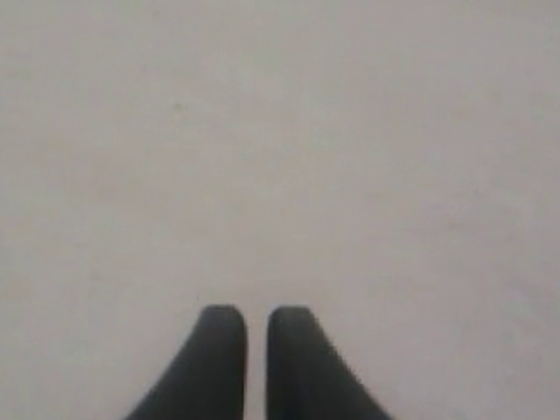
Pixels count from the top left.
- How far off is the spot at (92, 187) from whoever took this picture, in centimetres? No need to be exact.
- 36 centimetres
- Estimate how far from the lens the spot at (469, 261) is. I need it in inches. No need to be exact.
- 15 inches
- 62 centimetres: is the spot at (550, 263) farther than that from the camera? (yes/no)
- No
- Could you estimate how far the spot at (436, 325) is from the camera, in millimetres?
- 363 millimetres
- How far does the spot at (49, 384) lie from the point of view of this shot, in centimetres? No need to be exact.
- 30 centimetres
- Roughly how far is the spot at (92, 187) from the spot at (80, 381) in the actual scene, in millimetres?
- 86 millimetres
